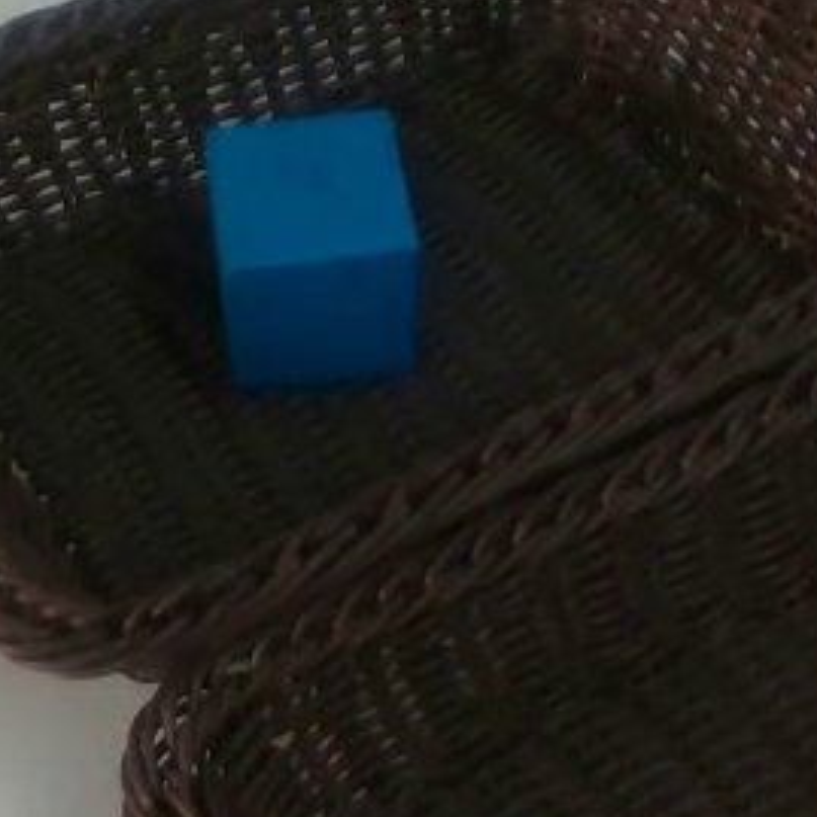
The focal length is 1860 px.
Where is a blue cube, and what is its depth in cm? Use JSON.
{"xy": [317, 238], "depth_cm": 46.2}
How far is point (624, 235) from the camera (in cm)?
53.4
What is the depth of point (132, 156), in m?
0.53
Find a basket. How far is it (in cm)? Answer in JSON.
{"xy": [681, 153], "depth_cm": 55.0}
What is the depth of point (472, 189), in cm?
54.4
